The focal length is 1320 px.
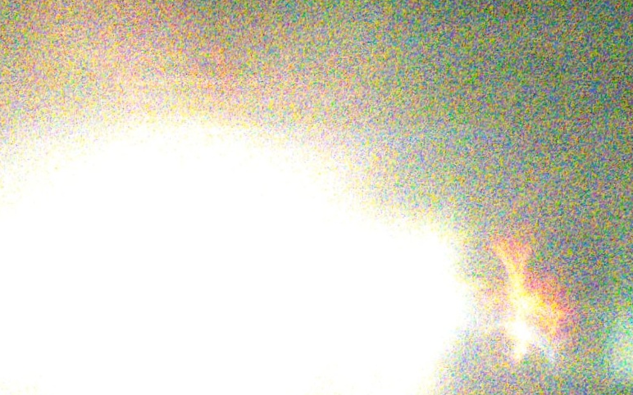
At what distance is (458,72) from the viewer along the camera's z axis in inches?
910

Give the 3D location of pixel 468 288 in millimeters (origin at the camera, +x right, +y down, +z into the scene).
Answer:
(6592, 3798, 57835)

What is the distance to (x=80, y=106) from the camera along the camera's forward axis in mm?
30076

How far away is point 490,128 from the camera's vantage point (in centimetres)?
3047

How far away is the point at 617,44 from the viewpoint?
20.1 metres

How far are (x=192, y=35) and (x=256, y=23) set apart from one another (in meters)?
1.07

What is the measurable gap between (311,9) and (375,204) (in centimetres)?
3739

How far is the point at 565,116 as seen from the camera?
27664 millimetres

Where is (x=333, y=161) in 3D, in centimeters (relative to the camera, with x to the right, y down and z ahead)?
(72, -150, 5828)

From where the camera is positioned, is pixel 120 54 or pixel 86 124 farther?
pixel 86 124

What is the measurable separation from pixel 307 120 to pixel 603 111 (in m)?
7.17

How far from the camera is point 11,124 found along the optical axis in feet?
109

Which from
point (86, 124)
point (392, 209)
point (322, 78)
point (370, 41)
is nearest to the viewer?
point (370, 41)

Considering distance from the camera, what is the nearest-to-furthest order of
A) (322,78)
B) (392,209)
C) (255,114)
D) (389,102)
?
(322,78), (389,102), (255,114), (392,209)

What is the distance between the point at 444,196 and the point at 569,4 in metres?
38.0

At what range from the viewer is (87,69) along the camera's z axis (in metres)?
24.6

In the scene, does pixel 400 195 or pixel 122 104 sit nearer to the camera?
pixel 122 104

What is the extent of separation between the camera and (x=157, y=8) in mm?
21709

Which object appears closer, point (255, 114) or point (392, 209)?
point (255, 114)

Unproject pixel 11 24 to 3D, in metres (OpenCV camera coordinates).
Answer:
(-5.15, -2.78, 22.31)

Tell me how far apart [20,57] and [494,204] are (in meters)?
37.8

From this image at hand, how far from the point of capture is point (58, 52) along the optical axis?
22.1 meters

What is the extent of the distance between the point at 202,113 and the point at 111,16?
767cm
